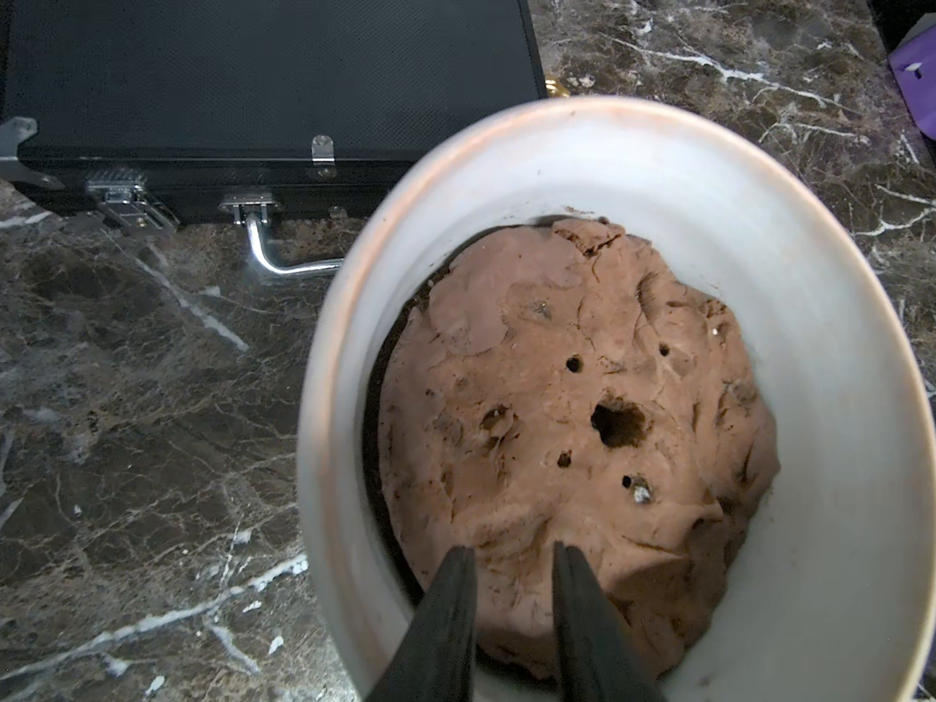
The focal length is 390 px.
How broad is the lumpy brown mass (mm)? I'd say 170 millimetres.
Based on this photo, what's the distance between the pot seen at 824,618 and the black case seen at 154,106 (mm)? My estimate is 362 millimetres.
I need to know which is nearer the camera, the black case or the pot. The pot is closest.
